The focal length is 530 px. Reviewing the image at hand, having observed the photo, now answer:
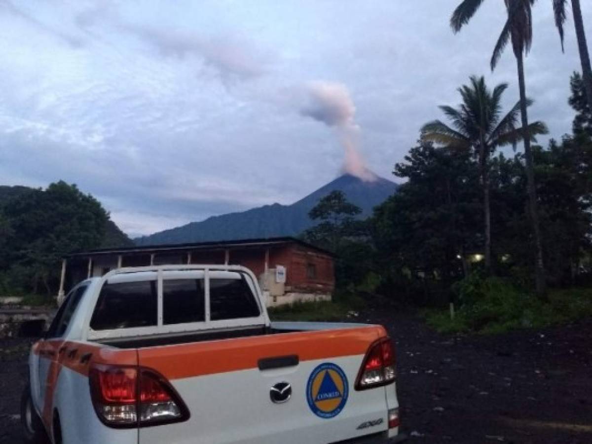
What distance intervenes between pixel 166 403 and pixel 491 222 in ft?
103

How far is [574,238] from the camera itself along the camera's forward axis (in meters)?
29.8

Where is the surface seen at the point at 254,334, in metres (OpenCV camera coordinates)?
(-0.35, 0.96, 4.50)

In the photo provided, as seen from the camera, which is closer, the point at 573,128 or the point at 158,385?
the point at 158,385

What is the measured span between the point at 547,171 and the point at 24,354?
27.9 metres

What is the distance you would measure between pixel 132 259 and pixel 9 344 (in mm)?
12177

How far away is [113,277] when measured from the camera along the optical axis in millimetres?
4156

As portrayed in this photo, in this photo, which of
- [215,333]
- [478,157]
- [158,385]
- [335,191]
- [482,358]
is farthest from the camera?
[335,191]

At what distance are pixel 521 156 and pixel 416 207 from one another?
9.22 meters

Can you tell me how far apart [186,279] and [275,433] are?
6.48ft

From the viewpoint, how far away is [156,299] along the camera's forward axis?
429 cm

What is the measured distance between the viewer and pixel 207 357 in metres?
2.66

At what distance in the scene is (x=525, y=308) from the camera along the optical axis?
1778 centimetres

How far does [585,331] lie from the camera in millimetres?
14047

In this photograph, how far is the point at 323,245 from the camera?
3903 centimetres

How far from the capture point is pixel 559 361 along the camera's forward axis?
11.1m

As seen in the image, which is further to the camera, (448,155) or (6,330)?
(448,155)

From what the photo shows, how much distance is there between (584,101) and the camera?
2900 centimetres

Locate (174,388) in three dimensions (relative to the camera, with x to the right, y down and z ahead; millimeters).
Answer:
(-587, 805, 2566)

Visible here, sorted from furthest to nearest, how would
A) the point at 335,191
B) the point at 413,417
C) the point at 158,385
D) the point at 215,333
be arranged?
the point at 335,191 → the point at 413,417 → the point at 215,333 → the point at 158,385

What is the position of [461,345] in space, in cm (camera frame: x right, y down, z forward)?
(443, 330, 1417)

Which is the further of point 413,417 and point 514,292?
point 514,292

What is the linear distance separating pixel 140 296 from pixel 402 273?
31239 millimetres
